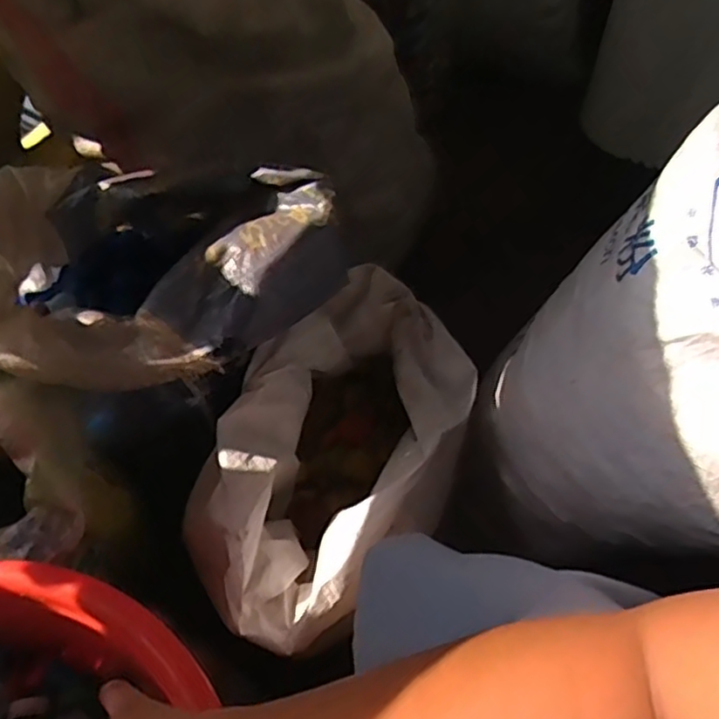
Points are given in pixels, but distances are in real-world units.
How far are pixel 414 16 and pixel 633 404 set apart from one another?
729 millimetres

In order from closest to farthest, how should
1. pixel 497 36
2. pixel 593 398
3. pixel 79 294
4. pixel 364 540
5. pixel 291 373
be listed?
1. pixel 593 398
2. pixel 364 540
3. pixel 291 373
4. pixel 79 294
5. pixel 497 36

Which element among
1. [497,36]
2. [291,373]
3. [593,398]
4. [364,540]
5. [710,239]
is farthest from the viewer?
[497,36]

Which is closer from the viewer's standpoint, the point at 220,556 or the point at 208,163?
the point at 220,556

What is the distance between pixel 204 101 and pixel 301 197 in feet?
0.66

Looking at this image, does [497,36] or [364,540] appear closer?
[364,540]

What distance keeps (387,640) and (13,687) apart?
302mm

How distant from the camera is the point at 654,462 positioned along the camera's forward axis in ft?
1.49

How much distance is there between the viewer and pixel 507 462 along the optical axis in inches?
26.21

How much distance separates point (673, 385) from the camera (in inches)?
16.71

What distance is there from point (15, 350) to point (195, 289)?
14.8 cm

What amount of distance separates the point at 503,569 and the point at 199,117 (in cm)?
56.4

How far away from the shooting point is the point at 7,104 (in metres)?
0.77

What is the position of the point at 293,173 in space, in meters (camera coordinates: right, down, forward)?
(-0.059, -0.167, 0.591)

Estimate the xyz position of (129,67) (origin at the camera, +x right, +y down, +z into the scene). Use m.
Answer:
(-0.226, -0.287, 0.650)

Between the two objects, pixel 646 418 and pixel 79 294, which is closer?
pixel 646 418

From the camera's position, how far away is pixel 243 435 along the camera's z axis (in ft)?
2.11

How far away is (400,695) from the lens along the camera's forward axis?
28.5 centimetres

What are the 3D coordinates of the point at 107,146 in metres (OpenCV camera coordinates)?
(-0.274, -0.233, 0.719)

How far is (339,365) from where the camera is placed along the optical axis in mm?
725

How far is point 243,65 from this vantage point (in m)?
0.68

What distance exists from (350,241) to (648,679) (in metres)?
0.67

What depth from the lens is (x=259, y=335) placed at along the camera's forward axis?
1.881 ft
